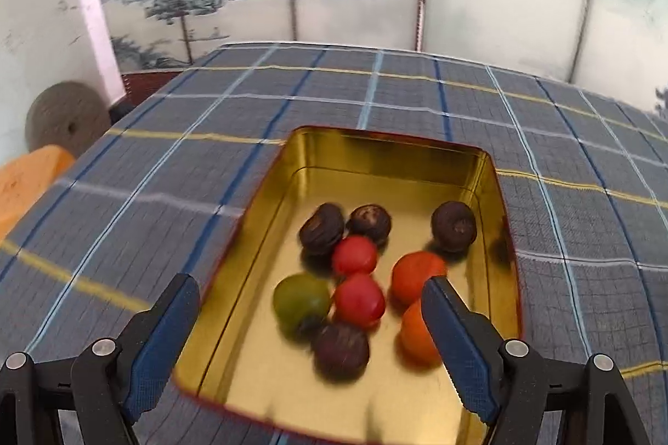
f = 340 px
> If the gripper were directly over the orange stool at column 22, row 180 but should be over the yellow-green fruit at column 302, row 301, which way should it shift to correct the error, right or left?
Right
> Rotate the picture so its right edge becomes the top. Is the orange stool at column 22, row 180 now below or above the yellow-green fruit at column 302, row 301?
Below
